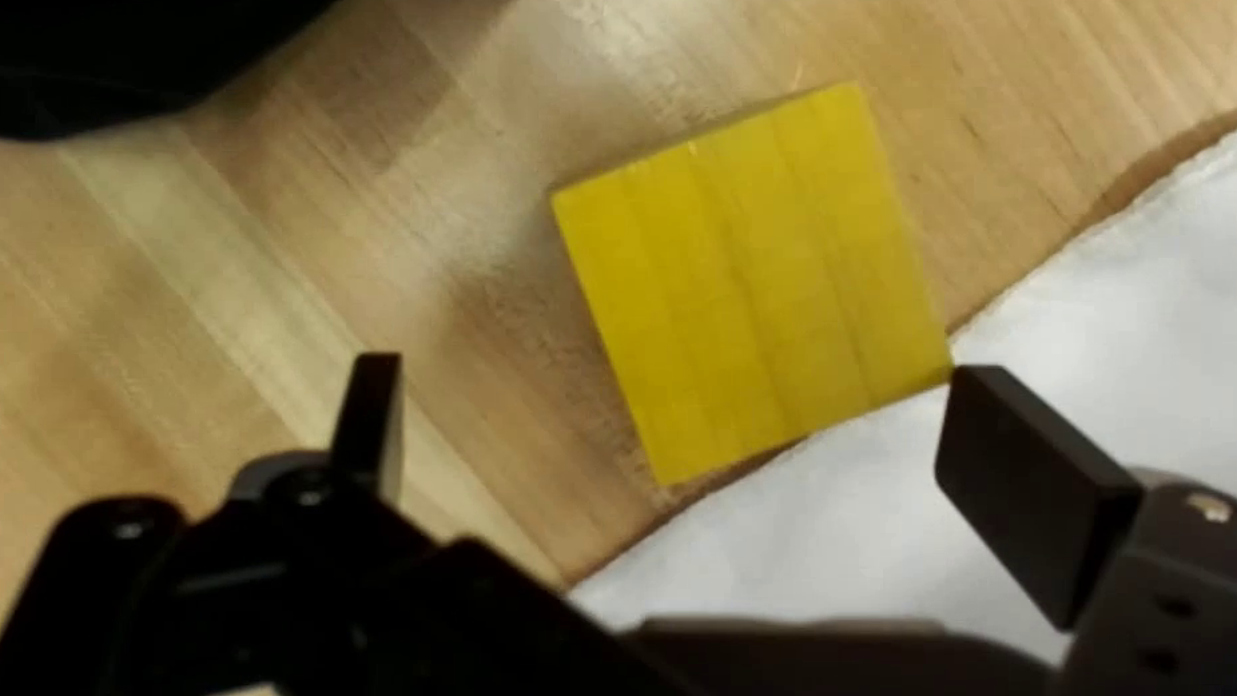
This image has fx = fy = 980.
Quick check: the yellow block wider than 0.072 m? no
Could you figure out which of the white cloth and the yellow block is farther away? The white cloth is further away.
